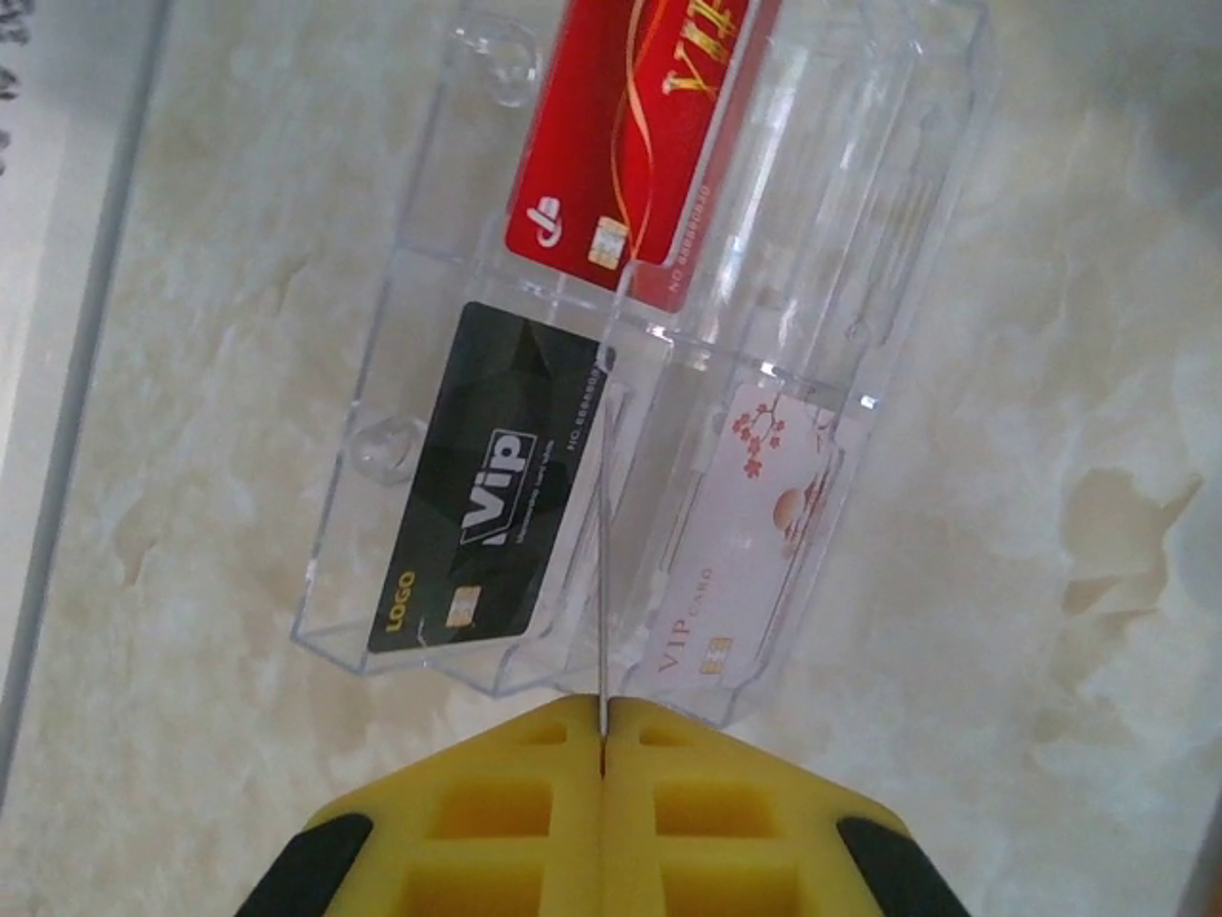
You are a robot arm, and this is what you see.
Estimate the distance between the camera and the black card seen at column 524, row 381.
7.1 inches
What size is the black card seen at column 524, row 381 along its longest edge?
3.3 inches
